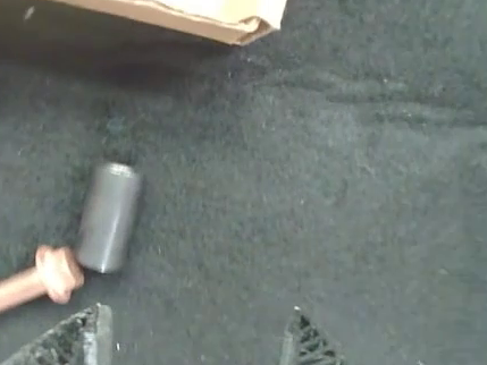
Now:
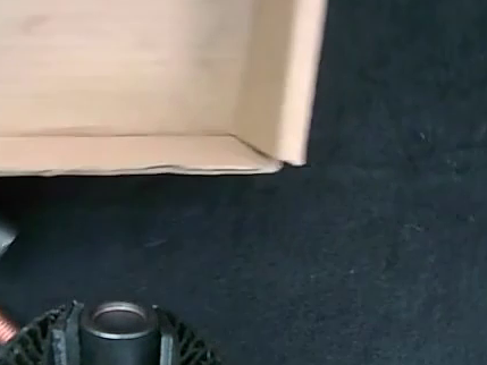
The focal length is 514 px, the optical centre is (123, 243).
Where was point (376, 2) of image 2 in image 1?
out of view
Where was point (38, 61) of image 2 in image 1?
out of view
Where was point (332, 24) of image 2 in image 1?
out of view
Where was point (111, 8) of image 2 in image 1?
out of view
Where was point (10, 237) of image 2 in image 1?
out of view
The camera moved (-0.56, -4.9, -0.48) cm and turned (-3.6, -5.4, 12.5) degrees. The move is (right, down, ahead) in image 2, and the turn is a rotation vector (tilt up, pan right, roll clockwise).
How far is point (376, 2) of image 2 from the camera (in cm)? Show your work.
Same point in image 1: out of view, so can't triangulate
Depth ≈ 14.3 cm
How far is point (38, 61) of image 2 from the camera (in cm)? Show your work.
Same point in image 1: out of view, so can't triangulate
Depth ≈ 14.8 cm
